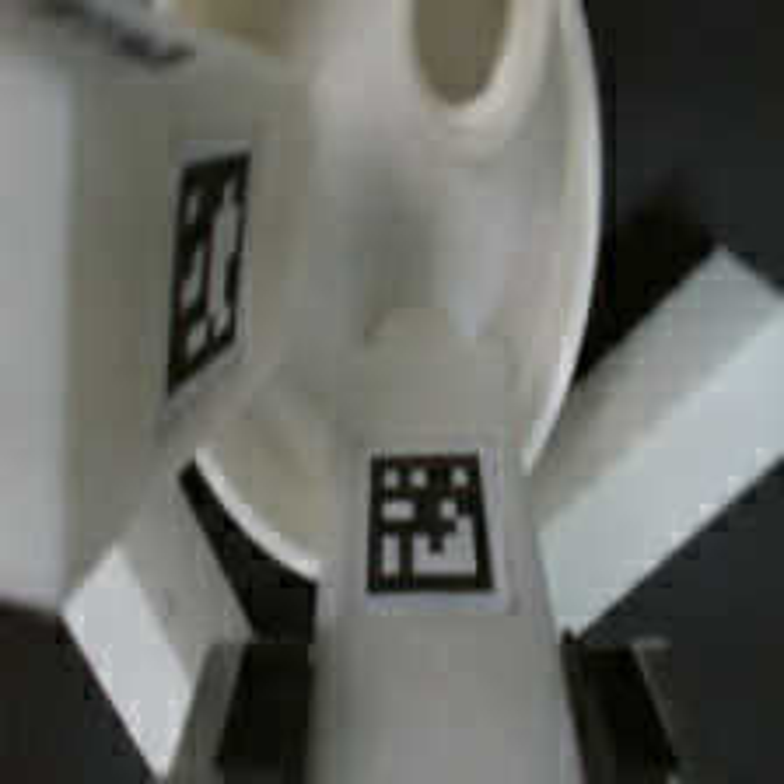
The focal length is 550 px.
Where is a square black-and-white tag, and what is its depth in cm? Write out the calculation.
Pixel: (432, 540)
Edge pixels: (359, 536), (502, 523)
Size in the image = sqrt((502 - 359)^2 + (536 - 523)^2) = 144 px
True size: about 2.1 cm
Depth = focal length * true size / size in the image = 550 * 2.1 / 144 = 8.0 cm
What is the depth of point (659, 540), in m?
0.13
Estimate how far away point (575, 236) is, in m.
0.13
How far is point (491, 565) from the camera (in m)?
0.08
